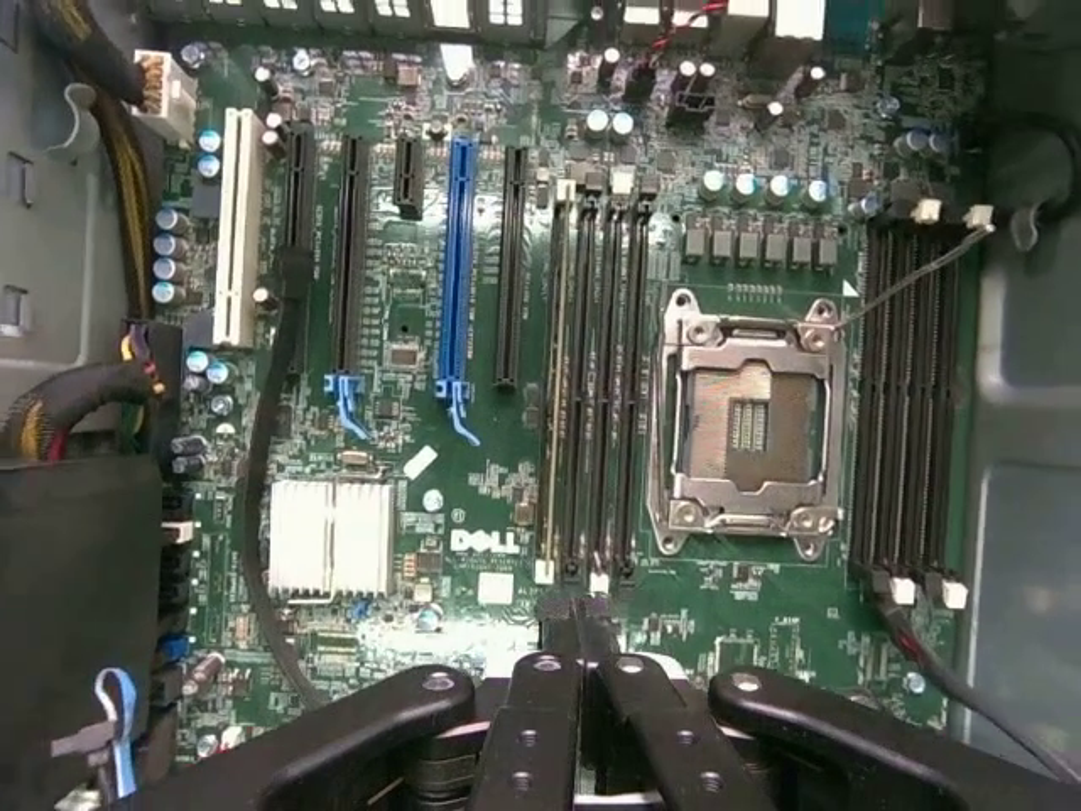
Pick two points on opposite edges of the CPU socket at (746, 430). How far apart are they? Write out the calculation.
Real size: about 8.4 cm
Edges: (743, 534), (751, 318)
Apparent size = sqrt((751 - 743)^2 + (534 - 318)^2) = 216 px
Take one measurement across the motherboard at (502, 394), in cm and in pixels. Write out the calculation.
Real size: about 30.7 cm
Edges: (185, 395), (963, 393)
Apparent size = sqrt((963 - 185)^2 + (395 - 393)^2) = 778 px
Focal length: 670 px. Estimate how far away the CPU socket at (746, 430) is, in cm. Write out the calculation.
Distance from the camera = focal length * real size / apparent size = 670 * 8.4 / 216 = 26.1 cm
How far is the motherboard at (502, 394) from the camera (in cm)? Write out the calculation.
Distance from the camera = focal length * real size / apparent size = 670 * 30.7 / 778 = 26.4 cm
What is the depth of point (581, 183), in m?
0.253
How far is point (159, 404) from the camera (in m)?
0.231
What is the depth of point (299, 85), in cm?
25.5
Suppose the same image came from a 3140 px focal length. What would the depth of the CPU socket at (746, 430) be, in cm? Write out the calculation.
Distance from the camera = focal length * real size / apparent size = 3140 * 8.4 / 216 = 122.1 cm
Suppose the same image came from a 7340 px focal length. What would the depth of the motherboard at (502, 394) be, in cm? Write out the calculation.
Distance from the camera = focal length * real size / apparent size = 7340 * 30.7 / 778 = 289.6 cm
